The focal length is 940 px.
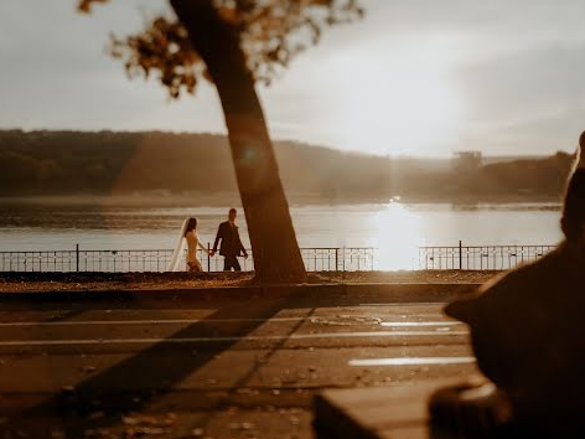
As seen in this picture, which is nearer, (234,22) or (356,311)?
(356,311)

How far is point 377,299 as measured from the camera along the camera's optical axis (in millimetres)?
17425

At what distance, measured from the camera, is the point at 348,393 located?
4.35m

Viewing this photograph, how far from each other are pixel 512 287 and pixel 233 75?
16.9m

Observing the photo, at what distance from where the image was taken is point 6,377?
31.5ft

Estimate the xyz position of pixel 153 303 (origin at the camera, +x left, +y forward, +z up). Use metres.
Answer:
(2.52, 17.15, -1.52)

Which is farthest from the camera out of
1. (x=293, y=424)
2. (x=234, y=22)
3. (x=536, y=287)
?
(x=234, y=22)

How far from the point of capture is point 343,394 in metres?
4.33

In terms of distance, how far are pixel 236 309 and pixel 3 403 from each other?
25.3 feet

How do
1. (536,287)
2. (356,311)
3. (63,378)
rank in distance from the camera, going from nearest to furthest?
(536,287) → (63,378) → (356,311)

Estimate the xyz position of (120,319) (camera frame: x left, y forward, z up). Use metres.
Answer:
(2.64, 14.59, -1.54)

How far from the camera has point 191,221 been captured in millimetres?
25796

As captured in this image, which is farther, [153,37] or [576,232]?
[153,37]

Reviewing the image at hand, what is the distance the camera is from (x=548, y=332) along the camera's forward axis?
3.20 m

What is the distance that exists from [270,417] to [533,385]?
4797 mm

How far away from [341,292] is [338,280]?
2.91 meters

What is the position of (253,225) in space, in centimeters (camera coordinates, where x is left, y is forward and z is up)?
(83, 2013, -12)

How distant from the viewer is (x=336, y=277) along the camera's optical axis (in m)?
22.4

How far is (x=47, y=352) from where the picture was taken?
36.8ft

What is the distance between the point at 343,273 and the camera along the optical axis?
2348 cm

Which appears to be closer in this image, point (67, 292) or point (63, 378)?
point (63, 378)

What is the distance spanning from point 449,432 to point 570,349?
0.72m

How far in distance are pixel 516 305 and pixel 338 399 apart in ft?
3.64
